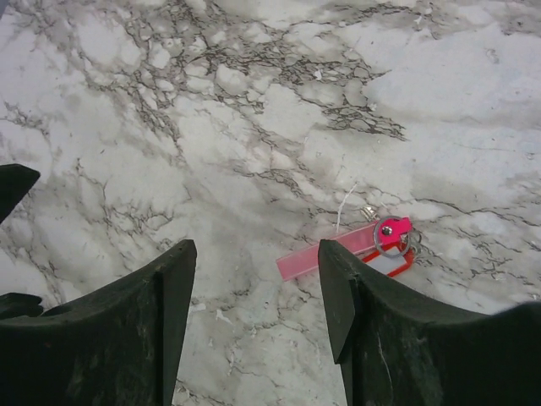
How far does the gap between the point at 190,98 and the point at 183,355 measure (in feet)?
0.795

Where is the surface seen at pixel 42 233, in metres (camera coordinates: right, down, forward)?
(-0.264, 0.033, 0.379)

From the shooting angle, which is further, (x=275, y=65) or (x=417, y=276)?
(x=275, y=65)

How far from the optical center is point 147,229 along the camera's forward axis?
328 millimetres

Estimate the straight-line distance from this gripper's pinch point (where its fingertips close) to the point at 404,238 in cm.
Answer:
14.2

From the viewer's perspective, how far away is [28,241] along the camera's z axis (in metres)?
0.386

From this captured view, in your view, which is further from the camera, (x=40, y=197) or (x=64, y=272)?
(x=40, y=197)

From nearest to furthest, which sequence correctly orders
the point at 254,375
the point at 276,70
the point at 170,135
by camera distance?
the point at 254,375, the point at 276,70, the point at 170,135

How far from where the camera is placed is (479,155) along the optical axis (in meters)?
0.234

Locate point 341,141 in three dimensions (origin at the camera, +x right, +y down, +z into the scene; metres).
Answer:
(0.057, -0.051, 0.269)

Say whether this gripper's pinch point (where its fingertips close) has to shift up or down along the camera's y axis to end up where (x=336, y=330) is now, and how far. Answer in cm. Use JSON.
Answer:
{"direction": "down", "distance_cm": 2.6}

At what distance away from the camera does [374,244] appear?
250 mm

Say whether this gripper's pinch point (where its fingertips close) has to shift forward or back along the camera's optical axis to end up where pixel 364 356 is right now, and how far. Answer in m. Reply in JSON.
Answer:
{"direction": "back", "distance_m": 0.063}

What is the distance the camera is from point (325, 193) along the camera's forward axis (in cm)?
27.0

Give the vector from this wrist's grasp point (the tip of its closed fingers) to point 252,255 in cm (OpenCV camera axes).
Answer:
(-1.0, 2.5, 13.7)

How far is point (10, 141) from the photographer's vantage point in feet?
1.367

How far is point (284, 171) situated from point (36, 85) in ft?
1.150

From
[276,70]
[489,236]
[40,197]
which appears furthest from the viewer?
[40,197]

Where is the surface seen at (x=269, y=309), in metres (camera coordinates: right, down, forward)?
(-0.002, 0.087, 0.276)

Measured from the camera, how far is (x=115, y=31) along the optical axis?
373mm

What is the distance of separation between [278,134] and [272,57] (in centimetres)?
7.3

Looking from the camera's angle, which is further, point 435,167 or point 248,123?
point 248,123

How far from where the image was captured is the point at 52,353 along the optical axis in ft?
0.169

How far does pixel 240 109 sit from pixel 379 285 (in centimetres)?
24.8

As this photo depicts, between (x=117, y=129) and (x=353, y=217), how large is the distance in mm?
264

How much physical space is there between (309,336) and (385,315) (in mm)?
205

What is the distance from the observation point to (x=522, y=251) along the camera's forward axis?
21.9cm
